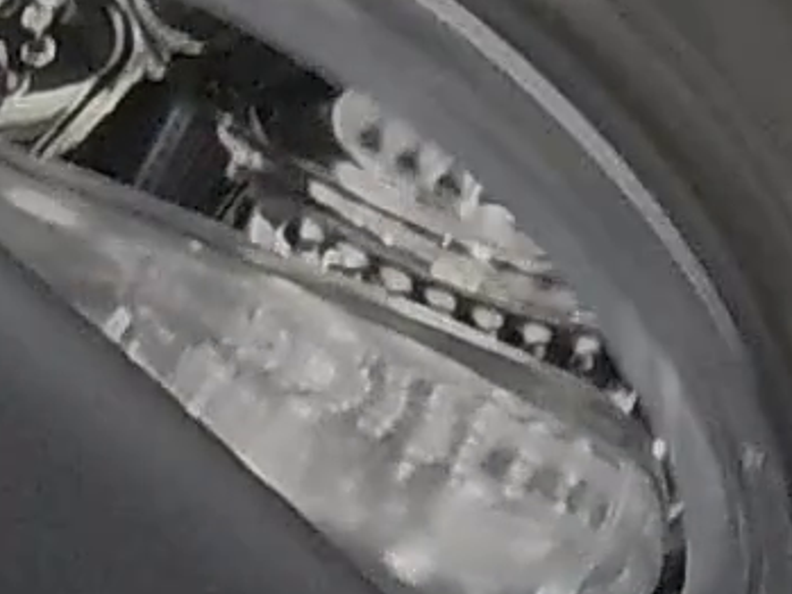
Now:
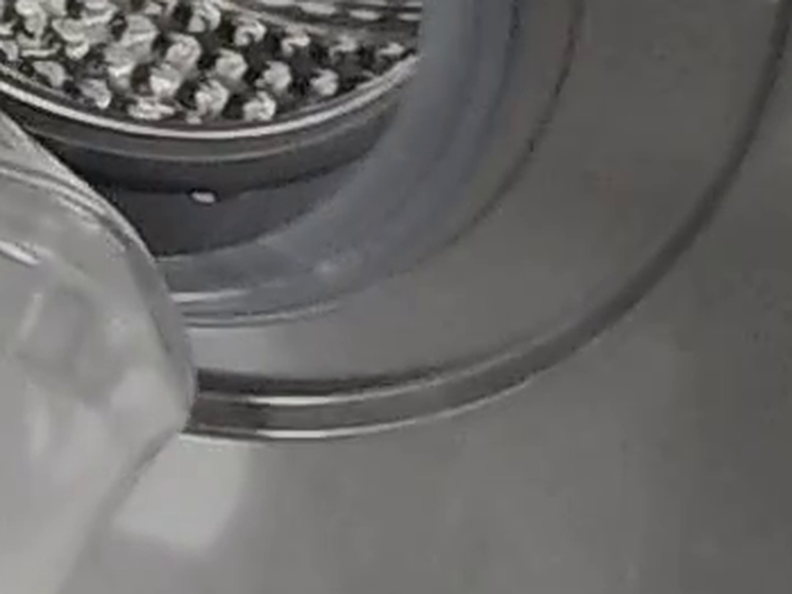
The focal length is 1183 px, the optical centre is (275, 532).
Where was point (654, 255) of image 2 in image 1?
out of view
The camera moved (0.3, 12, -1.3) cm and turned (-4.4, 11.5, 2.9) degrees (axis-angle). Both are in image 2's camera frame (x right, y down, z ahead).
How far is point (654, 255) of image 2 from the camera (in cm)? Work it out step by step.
In image 1: out of view, so can't triangulate
Depth by eye ≈ 31.6 cm
